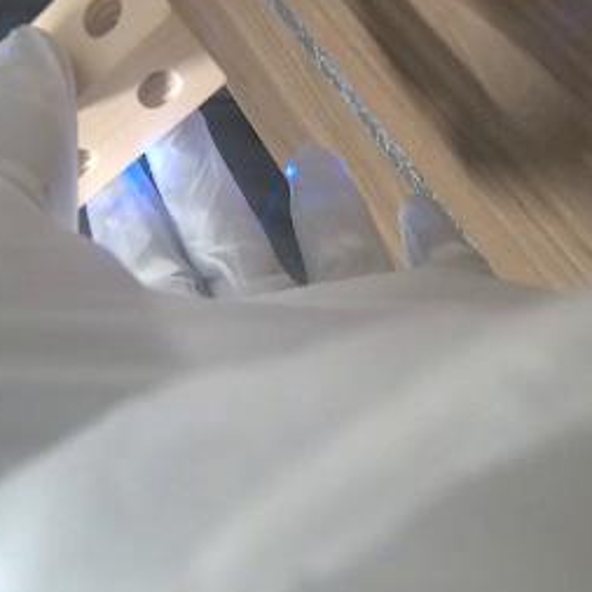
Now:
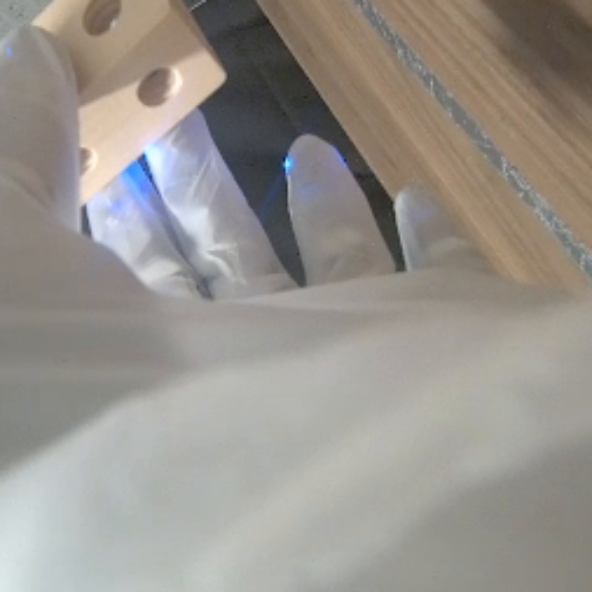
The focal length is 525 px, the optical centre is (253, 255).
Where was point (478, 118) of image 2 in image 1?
[292, 4]
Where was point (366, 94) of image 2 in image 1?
[213, 5]
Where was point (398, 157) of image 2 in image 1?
[246, 72]
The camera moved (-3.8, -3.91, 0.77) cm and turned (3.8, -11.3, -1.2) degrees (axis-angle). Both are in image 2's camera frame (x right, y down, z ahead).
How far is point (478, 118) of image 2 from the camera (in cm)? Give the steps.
Match in image 1: (292, 4)
Lens distortion: small, but non-square pixels can throw off triangulation
Estimated depth ≈ 27.2 cm
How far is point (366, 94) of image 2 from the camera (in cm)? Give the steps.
Match in image 1: (213, 5)
Lens distortion: small, but non-square pixels can throw off triangulation
Estimated depth ≈ 44.8 cm
